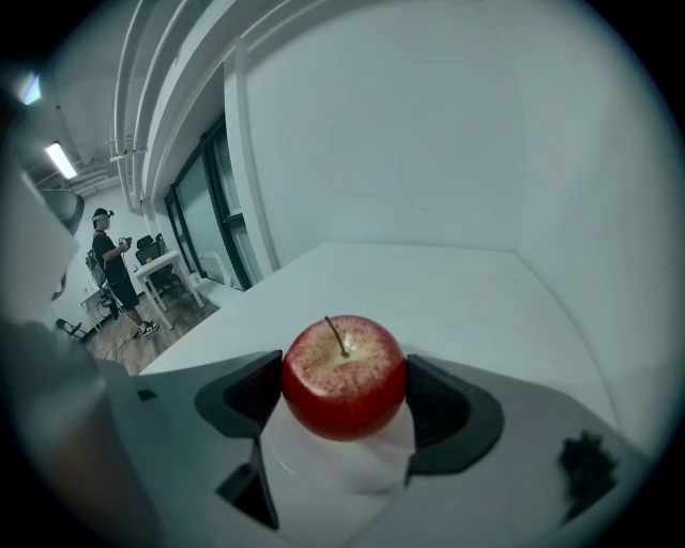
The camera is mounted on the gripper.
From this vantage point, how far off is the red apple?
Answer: Estimated at 2.4in.
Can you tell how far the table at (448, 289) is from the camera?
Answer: That's 9.6in.
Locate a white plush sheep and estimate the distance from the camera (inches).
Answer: The camera can't see the white plush sheep from here.
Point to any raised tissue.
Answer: No raised tissue in view, so I can't say.
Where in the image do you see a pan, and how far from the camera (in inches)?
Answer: I don't see a pan.
